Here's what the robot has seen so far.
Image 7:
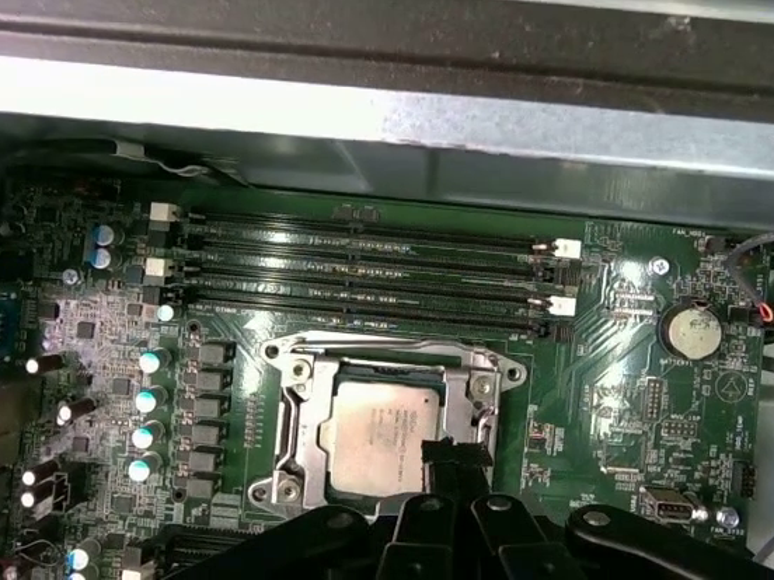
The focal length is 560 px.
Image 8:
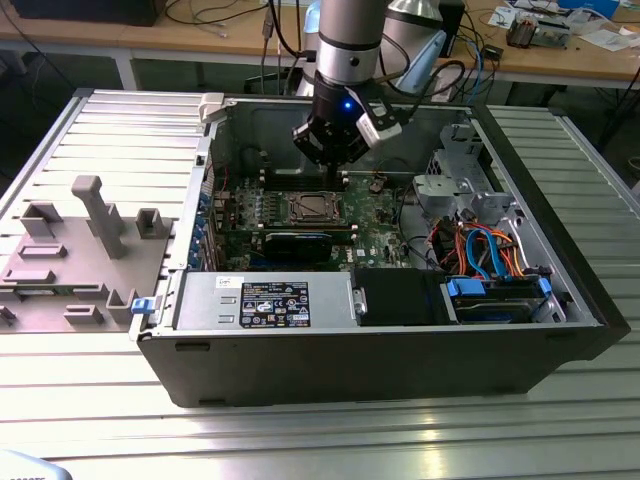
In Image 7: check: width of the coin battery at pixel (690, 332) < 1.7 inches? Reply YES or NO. YES.
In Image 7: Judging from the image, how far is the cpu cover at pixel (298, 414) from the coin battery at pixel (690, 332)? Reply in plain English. The cpu cover at pixel (298, 414) and the coin battery at pixel (690, 332) sit about 6.0 inches from each other.
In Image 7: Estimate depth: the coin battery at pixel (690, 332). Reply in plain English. The estimated depth of the coin battery at pixel (690, 332) from the camera is 8.2 inches.
